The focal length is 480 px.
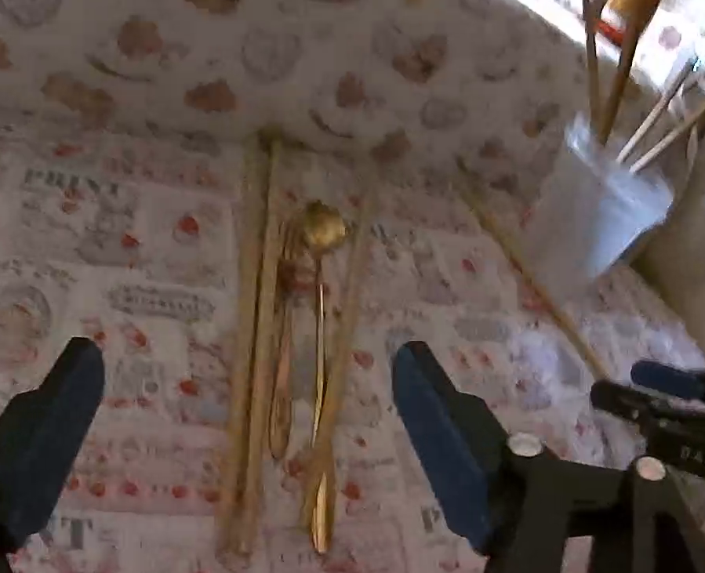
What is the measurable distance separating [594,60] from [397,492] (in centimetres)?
26.9

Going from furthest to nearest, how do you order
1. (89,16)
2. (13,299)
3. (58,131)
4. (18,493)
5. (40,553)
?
(58,131), (89,16), (13,299), (40,553), (18,493)

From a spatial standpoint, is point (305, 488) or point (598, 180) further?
point (598, 180)

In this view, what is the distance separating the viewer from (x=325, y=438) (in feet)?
0.61

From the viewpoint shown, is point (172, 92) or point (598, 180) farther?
point (598, 180)

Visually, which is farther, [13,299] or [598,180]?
[598,180]

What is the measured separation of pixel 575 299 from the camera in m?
0.34

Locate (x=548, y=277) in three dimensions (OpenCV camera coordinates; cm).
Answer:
(14.4, -0.2, 33.3)

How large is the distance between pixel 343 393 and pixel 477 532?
13.2cm

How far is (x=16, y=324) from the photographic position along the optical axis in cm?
15.2

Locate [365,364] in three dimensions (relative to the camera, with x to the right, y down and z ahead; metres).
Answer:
(0.006, 0.035, 0.220)

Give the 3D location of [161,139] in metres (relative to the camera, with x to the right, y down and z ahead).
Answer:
(-0.110, -0.086, 0.256)

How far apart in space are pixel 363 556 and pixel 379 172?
248 mm

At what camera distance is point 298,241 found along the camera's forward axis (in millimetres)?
249

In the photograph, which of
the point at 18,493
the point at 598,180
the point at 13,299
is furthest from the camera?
the point at 598,180

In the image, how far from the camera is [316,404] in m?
0.19

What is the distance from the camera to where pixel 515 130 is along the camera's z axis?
35.0 centimetres

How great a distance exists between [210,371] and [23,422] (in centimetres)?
11.4

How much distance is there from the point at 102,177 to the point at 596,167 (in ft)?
0.96

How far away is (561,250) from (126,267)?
0.902 ft

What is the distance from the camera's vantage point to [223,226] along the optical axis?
0.772ft

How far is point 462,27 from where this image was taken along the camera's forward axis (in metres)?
0.27

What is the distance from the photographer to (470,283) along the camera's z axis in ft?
0.97
